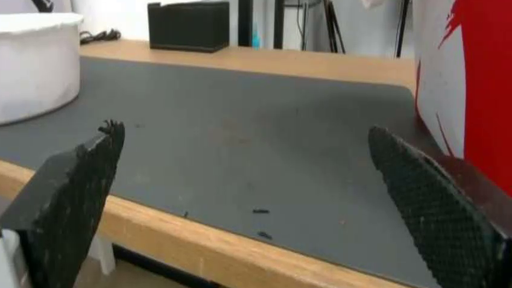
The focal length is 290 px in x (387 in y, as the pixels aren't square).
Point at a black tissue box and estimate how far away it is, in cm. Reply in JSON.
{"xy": [189, 26], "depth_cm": 78.1}
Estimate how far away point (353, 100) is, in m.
0.468
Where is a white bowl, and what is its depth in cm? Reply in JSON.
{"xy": [2, 70], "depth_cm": 35.6}
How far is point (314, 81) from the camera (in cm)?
54.8
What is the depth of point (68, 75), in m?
0.431
